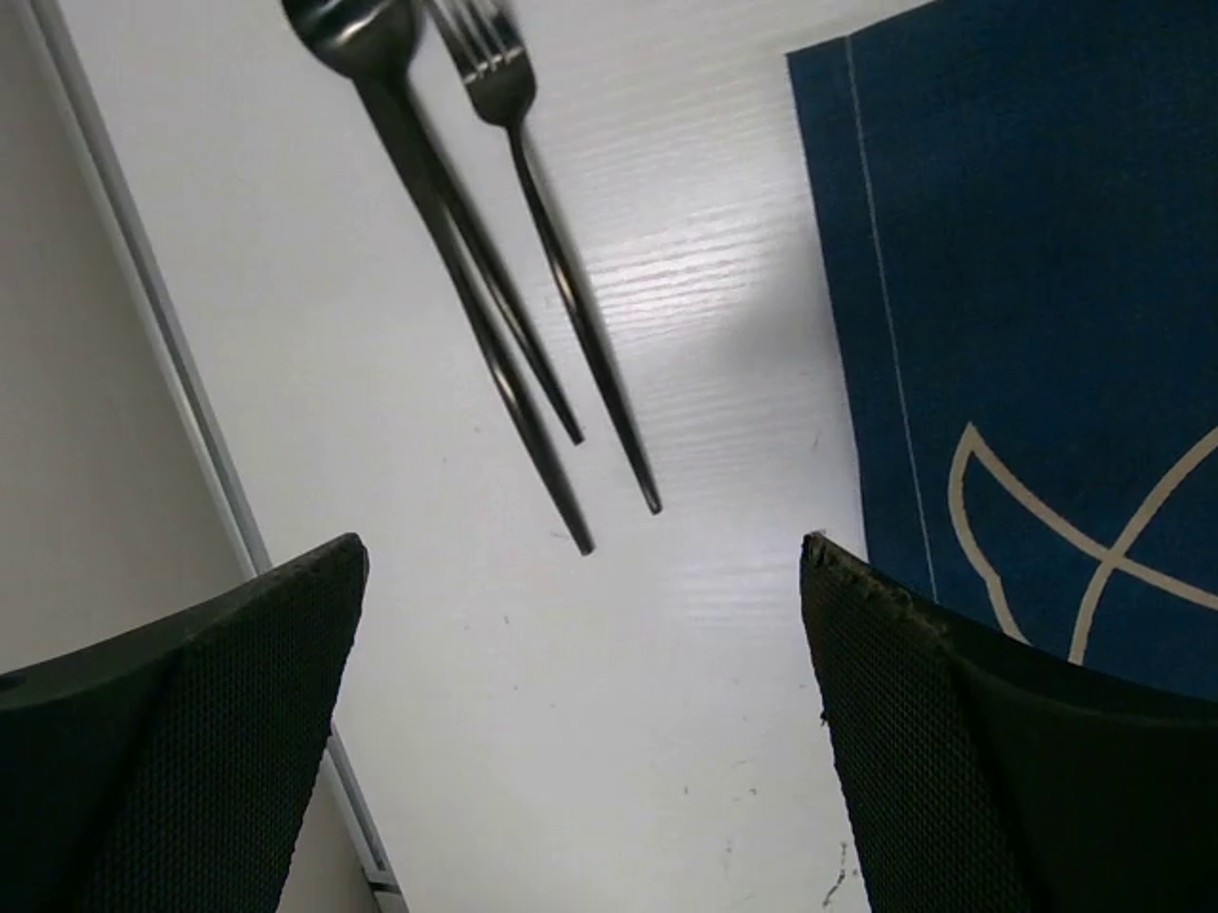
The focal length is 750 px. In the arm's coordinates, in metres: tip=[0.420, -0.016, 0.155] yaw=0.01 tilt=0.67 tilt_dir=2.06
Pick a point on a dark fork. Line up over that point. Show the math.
Dark fork: at (552, 248)
Going straight down, the gripper lands at: (730, 402)
Error right in the picture ≈ -0.067 m
Error up in the picture ≈ 0.055 m
Picture right, in the arm's axes = (cos(yaw), sin(yaw)) = (cos(0.01), sin(0.01)) = (1.000, 0.010)
Picture up, in the arm's axes = (-sin(yaw), cos(yaw)) = (-0.010, 1.000)
Move = error right × picture right + error up × picture up = -0.067 × (1.000, 0.010) + 0.055 × (-0.010, 1.000) = (-0.068, 0.054) m
Goal = tip + move = (0.420, -0.016) + (-0.068, 0.054) = (0.352, 0.038) m
Distance to move = √((-0.068)² + 0.054²) = 0.087 m
Lined up to begin with (within 0.02 m)? 0.087 ≥ 0.02, so no
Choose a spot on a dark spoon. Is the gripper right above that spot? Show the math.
Dark spoon: at (423, 181)
Going straight down, the gripper lands at: (730, 402)
Error right in the picture ≈ -0.122 m
Error up in the picture ≈ 0.079 m
Picture right, in the arm's axes = (cos(yaw), sin(yaw)) = (cos(0.01), sin(0.01)) = (1.000, 0.010)
Picture up, in the arm's axes = (-sin(yaw), cos(yaw)) = (-0.010, 1.000)
Move = error right × picture right + error up × picture up = -0.122 × (1.000, 0.010) + 0.079 × (-0.010, 1.000) = (-0.123, 0.078) m
Goal = tip + move = (0.420, -0.016) + (-0.123, 0.078) = (0.297, 0.062) m
Distance to move = √((-0.123)² + 0.078²) = 0.146 m
Lined up (within 0.02 m)? 0.146 ≥ 0.02, so no
